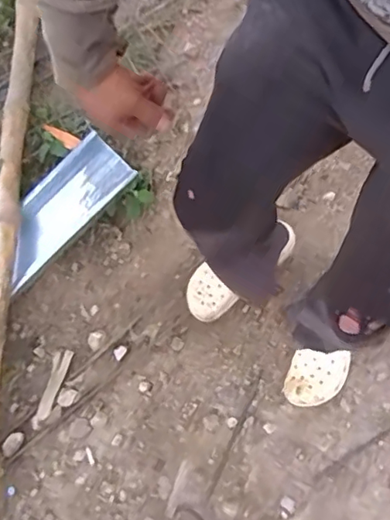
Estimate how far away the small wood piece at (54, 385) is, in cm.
125.5
